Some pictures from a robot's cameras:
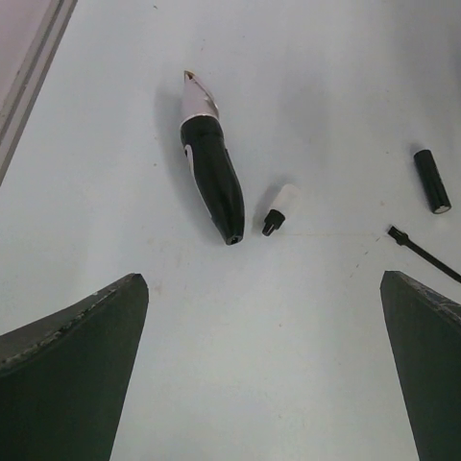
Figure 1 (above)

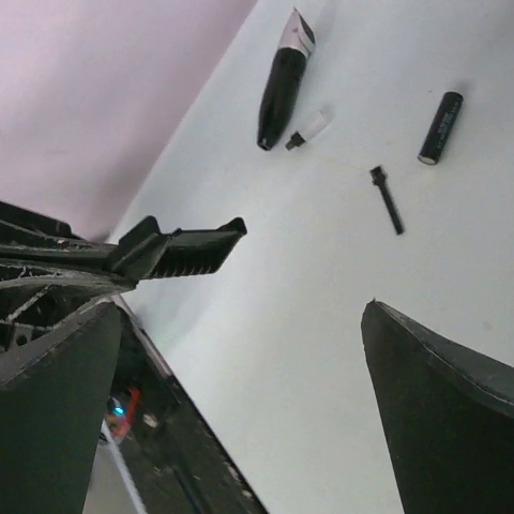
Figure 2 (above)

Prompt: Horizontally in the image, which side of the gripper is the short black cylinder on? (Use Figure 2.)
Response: right

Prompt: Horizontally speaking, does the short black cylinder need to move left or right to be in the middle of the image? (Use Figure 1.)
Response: left

